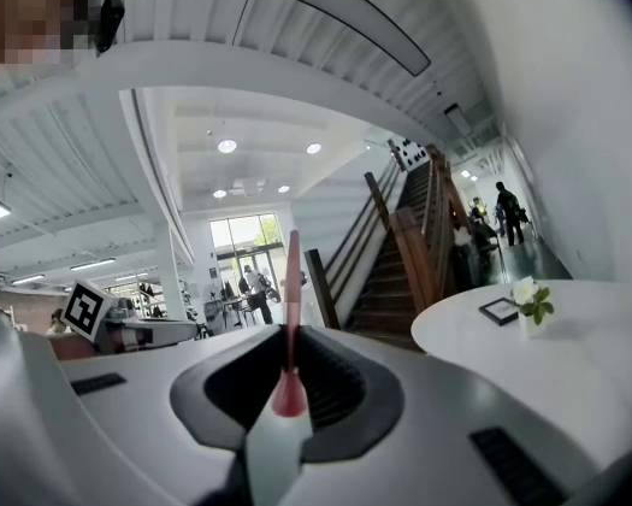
Q: I want to know how far the thin red stick at x=290, y=289 is from the point at x=212, y=260. Answer in m. Return JSON.
A: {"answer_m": 7.84}
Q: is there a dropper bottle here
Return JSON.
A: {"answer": false}
Q: Let me know the depth of the point at x=342, y=98. Answer in m. Return JSON.
A: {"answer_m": 1.37}
